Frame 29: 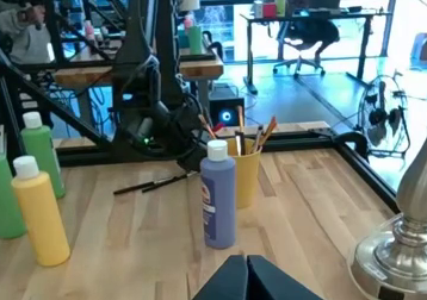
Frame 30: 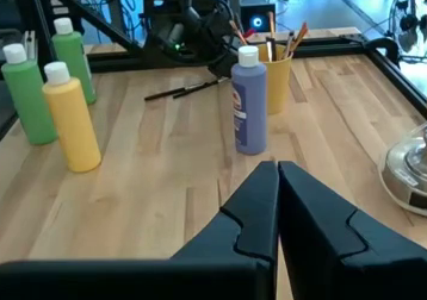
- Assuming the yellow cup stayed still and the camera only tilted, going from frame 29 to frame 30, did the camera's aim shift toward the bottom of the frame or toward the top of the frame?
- Toward the bottom of the frame
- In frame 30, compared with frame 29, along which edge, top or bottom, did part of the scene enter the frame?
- Bottom
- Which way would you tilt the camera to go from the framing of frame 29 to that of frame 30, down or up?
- Down
